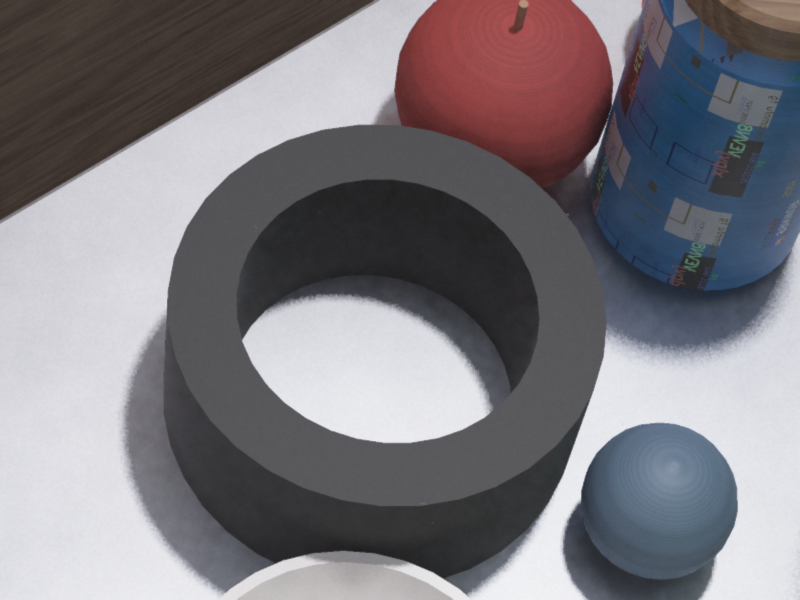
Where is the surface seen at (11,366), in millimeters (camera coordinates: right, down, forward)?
(-102, 18, 661)

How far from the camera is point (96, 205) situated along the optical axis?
2.260 feet

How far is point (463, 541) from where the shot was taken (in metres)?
0.626

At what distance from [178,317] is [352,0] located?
64.9cm

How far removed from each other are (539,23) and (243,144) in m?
0.094

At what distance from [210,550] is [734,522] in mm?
133

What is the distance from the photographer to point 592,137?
26.69 inches

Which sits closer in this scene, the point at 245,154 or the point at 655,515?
the point at 655,515

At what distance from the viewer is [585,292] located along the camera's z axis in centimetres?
63.4

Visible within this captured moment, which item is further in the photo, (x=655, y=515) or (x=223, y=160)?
(x=223, y=160)

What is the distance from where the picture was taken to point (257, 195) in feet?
2.096

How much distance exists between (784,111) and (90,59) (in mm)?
561

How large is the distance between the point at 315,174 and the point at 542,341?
0.241ft

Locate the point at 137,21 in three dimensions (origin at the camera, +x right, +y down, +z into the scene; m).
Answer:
(-0.118, -0.125, 1.124)

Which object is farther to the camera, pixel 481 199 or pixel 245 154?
pixel 245 154

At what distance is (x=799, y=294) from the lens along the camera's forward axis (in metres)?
0.698

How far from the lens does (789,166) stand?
25.12 inches

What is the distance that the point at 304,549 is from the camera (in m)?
0.627

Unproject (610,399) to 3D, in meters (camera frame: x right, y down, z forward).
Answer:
(0.057, 0.027, 0.675)

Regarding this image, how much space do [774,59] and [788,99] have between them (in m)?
0.012

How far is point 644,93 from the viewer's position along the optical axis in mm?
639
